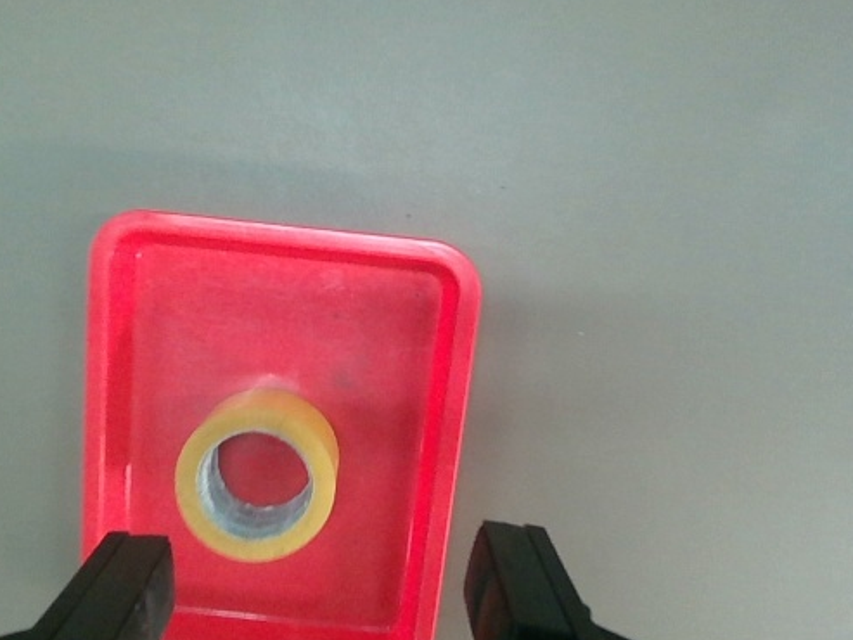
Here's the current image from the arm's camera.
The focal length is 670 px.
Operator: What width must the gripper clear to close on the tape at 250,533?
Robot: I'd estimate 103 mm.
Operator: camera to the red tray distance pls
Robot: About 483 mm from the camera.
